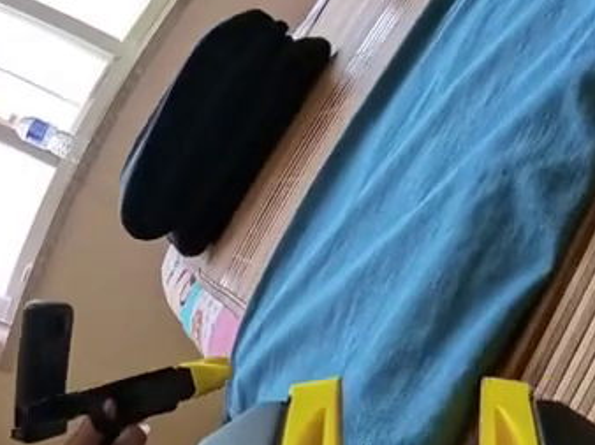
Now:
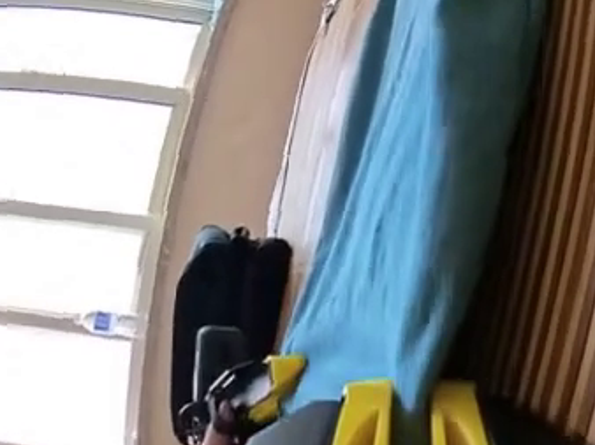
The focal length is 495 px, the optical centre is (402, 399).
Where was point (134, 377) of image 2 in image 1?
[49, 203]
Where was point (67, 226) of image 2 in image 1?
[39, 24]
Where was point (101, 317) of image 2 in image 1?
[37, 125]
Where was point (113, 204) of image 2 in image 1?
[94, 20]
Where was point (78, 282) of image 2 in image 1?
[28, 86]
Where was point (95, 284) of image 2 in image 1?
[45, 92]
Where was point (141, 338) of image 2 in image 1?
[73, 161]
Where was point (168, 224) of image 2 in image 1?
[143, 56]
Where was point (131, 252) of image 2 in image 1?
[93, 72]
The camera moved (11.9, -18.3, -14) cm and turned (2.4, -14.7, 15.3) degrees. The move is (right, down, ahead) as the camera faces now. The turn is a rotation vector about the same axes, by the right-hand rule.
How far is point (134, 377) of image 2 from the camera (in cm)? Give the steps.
Same point in image 1: (49, 203)
Lens distortion: too large to triangulate
Estimated depth ≈ 148.5 cm
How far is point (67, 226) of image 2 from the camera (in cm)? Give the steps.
Same point in image 1: (39, 24)
Lens distortion: too large to triangulate
Estimated depth ≈ 143.9 cm
